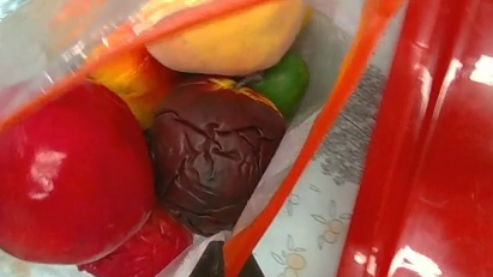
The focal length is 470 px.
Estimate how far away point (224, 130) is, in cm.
18.5
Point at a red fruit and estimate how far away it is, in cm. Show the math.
Location: (60, 192)
Edges: (22, 120), (108, 252)
Size in pixels = √((108 − 22)² + (252 − 120)²) = 158 px
Real size ≈ 5.7 cm
Depth = focal length × real size ÷ size in pixels = 470 × 5.7 ÷ 158 = 17.0 cm
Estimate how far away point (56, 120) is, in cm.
16.4
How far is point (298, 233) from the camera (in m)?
0.31
